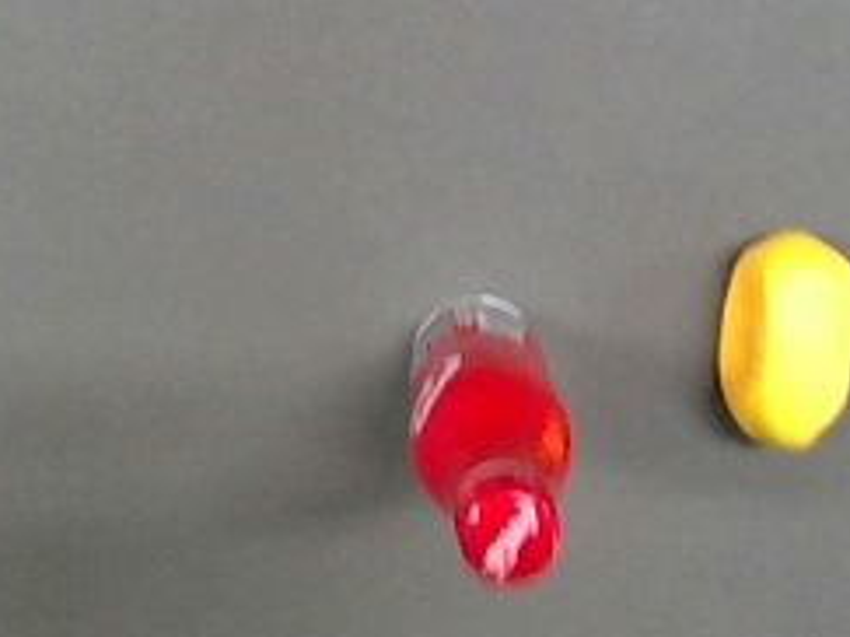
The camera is 532mm above the table.
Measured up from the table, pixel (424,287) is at 0mm.
